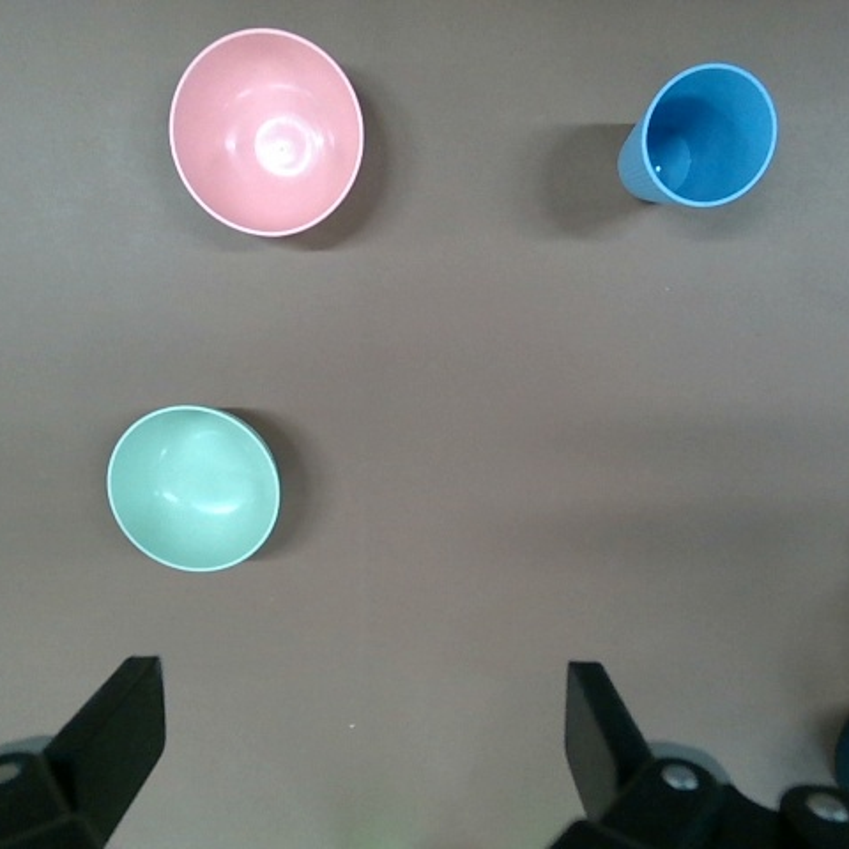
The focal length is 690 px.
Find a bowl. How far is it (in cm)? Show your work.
Position in the image: (264, 119)
Endpoints: (194, 60), (338, 203)
Size in pixels = √((338 − 194)² + (203 − 60)²) = 203 px
Actual size ≈ 13.8 cm
Depth = focal length × actual size ÷ size in pixels = 690 × 13.8 ÷ 203 = 46.9 cm
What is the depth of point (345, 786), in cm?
66.2
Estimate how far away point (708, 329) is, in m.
0.555
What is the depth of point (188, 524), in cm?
58.8
